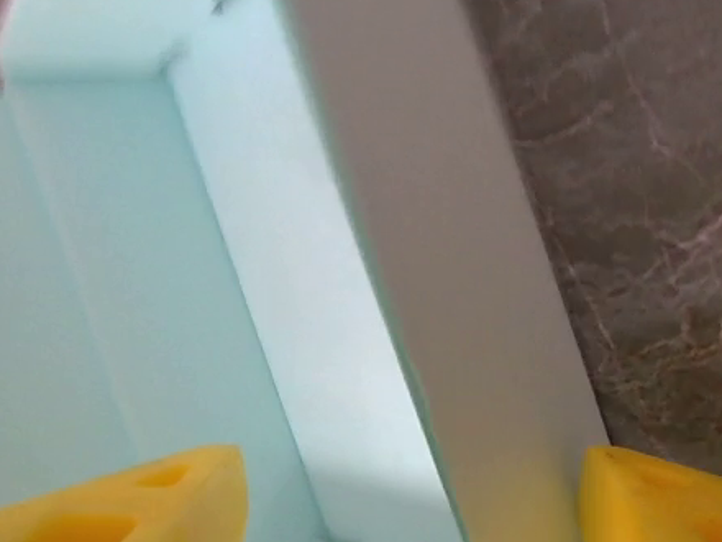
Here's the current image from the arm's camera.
What's the depth to pixel (250, 58)? Give it in millimetres. Answer in a sentence. Answer: The depth at pixel (250, 58) is 144mm.
Distance from camera: which is greater, pixel (450, 97) or pixel (125, 217)? Answer in a sentence. Answer: Comparing pixel (450, 97) with pixel (125, 217), the object at greater depth is pixel (125, 217).
Which is more close to camera, the box wall at (420, 207) or pixel (353, 332)? Answer in a sentence. Answer: Comparing the box wall at (420, 207) and pixel (353, 332), the smaller distance from the camera belongs to the box wall at (420, 207).
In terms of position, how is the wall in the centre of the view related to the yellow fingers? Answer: The lower part of the wall is between the two yellow fingers.
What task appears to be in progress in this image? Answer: The gripper appears to be positioned around the wall of a container, possibly to grasp it.
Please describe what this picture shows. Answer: The picture shows a close, slightly blurred view of a pale blue-green, box-like container with a light grey outer side, beside a dark brown marbled surface, with two yellow gripper fingers at the lower edge.
Tell me the distance from the viewpoint to pixel (266, 133). Give it in millimetres. Answer in a sentence. Answer: Pixel (266, 133) appears at a camera distance of 149mm.
